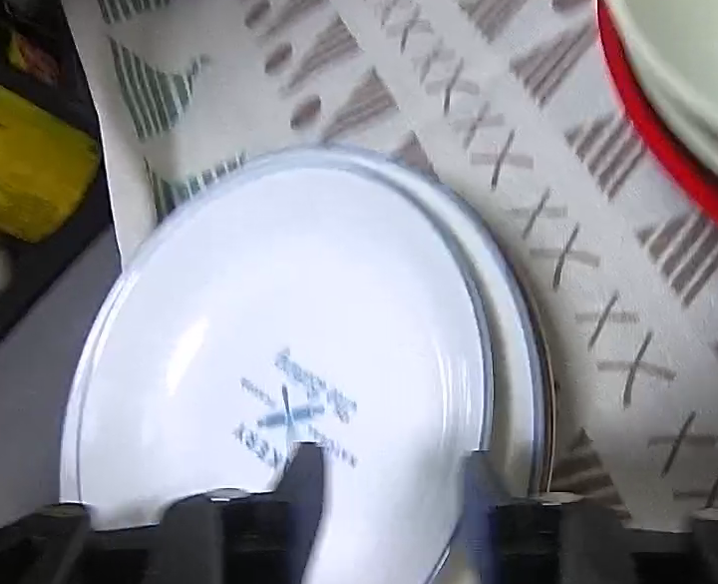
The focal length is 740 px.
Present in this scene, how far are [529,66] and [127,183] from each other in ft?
0.65

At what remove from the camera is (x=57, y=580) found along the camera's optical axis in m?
0.07

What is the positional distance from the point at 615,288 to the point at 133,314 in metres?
0.17

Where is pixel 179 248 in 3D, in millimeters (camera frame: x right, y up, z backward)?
(-62, 15, -251)

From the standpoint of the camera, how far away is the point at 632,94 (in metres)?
0.16

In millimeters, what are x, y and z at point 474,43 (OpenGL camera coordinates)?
(48, 104, -299)

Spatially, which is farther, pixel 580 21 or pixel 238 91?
pixel 238 91

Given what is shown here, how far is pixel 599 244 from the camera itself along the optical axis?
9.50 inches

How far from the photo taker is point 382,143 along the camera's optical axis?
30.9cm

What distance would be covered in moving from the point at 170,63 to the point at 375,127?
171 millimetres

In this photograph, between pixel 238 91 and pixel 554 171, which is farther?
pixel 238 91

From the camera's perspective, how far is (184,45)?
0.42 metres

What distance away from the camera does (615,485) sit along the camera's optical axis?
0.690 feet

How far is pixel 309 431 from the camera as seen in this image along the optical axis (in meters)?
0.23

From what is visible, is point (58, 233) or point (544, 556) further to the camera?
point (58, 233)

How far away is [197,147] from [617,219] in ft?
0.75

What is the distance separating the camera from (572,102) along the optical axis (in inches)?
10.32
